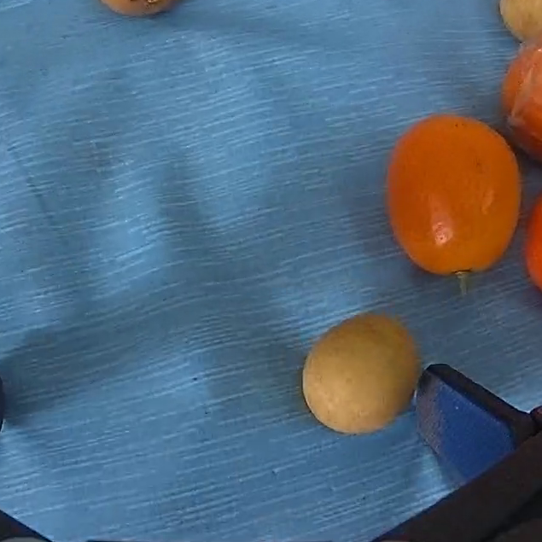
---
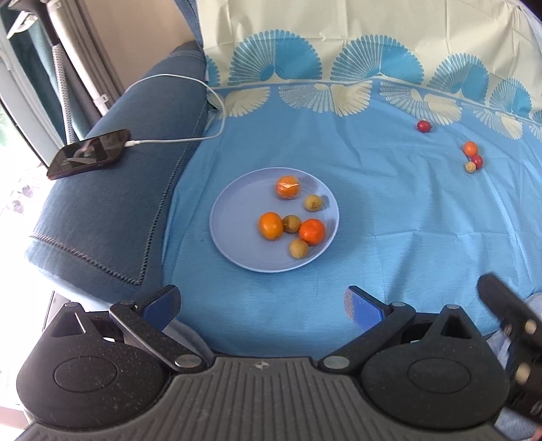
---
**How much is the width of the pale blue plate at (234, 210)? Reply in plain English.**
19.7 centimeters, roughly.

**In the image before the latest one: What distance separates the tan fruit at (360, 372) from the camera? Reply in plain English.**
13.0 centimeters or so.

